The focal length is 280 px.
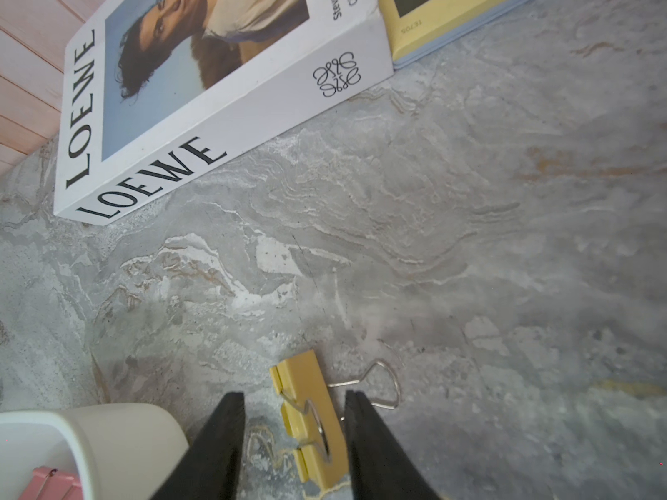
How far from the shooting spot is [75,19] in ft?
0.804

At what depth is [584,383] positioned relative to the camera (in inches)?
4.51

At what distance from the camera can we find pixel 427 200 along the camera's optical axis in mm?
143

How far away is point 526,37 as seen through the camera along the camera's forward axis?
141 millimetres

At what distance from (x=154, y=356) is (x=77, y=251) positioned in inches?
6.22

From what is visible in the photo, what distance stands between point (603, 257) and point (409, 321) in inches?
2.86

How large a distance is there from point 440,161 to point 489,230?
0.038 meters

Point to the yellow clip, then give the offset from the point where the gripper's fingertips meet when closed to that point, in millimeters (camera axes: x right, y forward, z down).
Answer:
(318,432), offset (5, 32, 27)

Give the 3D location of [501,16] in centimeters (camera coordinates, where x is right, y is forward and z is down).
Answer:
(8.0, 14.6, -10.5)

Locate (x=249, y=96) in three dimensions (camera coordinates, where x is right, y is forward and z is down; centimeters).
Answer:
(-4.7, 14.7, -7.8)

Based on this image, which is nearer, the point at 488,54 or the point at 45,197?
the point at 488,54

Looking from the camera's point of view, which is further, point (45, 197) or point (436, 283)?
point (45, 197)

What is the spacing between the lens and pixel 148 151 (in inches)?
6.65

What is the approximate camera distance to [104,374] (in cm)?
20.6

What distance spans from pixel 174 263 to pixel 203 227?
36mm

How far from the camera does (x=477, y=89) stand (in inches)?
5.68

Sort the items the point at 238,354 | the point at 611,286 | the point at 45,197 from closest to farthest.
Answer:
the point at 611,286
the point at 238,354
the point at 45,197

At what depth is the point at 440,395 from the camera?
12.8cm
